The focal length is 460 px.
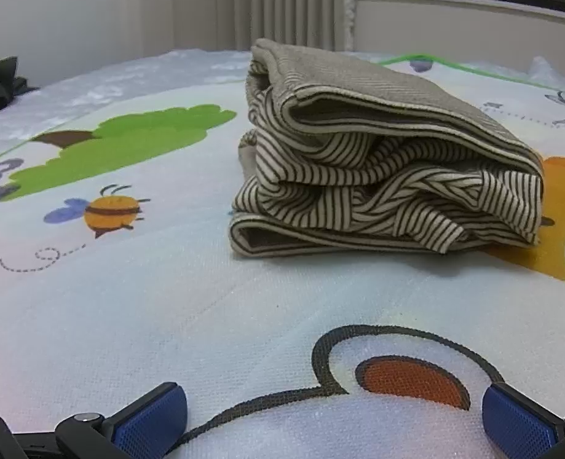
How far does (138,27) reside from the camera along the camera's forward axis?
5.794 feet

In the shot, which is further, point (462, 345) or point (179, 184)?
point (179, 184)

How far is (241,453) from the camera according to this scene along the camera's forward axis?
126 mm

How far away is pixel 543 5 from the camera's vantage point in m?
1.737

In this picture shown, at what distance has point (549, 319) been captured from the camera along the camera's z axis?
6.86 inches

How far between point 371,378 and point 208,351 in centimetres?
6.3

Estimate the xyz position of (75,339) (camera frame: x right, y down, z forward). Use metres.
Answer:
(-0.088, 0.043, 0.175)

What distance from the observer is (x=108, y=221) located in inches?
10.92

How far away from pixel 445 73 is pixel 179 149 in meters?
0.594

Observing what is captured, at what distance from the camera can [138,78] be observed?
1000 millimetres

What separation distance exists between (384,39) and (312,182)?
7.063ft

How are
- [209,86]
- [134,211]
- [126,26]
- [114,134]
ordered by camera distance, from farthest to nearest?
[126,26]
[209,86]
[114,134]
[134,211]

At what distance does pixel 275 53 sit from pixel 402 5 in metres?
2.074

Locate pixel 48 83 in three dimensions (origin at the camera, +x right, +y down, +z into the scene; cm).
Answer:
(-86.5, -55.2, 147.7)

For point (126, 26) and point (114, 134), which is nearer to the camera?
point (114, 134)

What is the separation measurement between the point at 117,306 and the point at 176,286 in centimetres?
3.0

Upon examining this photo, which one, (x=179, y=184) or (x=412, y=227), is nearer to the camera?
(x=412, y=227)

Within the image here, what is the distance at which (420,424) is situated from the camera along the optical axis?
13.4cm

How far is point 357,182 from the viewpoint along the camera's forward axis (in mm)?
215

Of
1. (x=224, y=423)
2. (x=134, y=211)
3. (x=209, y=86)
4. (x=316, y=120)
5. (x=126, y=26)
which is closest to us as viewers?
(x=224, y=423)

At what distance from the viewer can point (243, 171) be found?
0.337 meters

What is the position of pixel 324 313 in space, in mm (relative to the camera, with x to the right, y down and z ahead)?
(17, 35, 189)

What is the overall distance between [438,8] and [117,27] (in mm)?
1438
